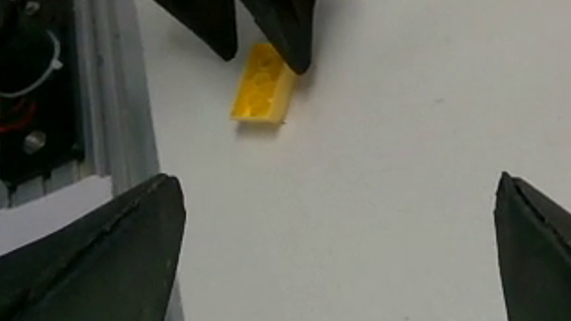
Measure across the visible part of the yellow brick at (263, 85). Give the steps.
Physical size ≈ 3.7 cm
Edge pixels: (241, 78), (290, 93)
Size in pixels = √((290 − 241)² + (93 − 78)²) = 51 px
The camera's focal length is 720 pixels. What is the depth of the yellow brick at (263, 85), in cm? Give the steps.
Depth = focal length × physical size / size in pixels = 720 × 3.7 / 51 = 52.2 cm
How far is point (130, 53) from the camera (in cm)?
59.5
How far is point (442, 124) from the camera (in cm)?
46.8
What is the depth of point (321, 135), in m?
0.492
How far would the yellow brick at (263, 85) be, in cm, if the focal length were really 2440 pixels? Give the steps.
Depth = focal length × physical size / size in pixels = 2440 × 3.7 / 51 = 177.0 cm
